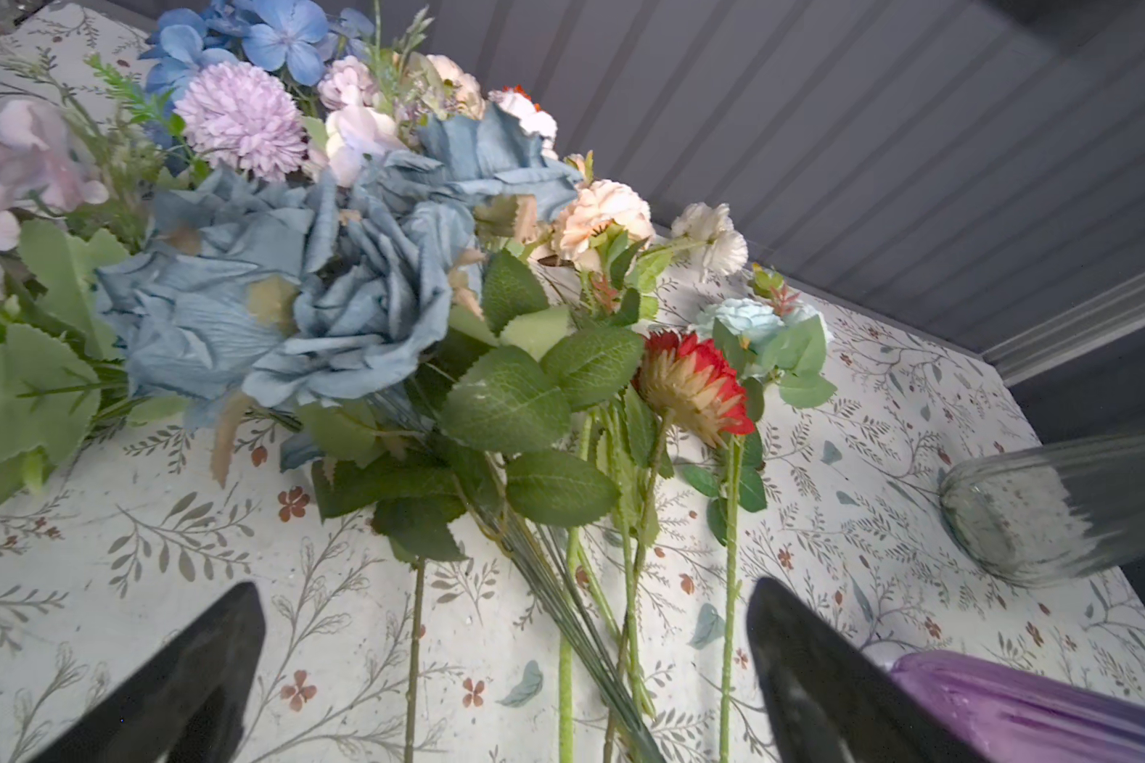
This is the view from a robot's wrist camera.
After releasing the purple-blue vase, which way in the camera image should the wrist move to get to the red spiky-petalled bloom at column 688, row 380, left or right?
left

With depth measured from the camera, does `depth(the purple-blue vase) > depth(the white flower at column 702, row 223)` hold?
no

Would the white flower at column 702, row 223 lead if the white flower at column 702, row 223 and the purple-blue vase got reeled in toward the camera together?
no

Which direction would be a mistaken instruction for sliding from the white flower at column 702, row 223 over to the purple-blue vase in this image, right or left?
left

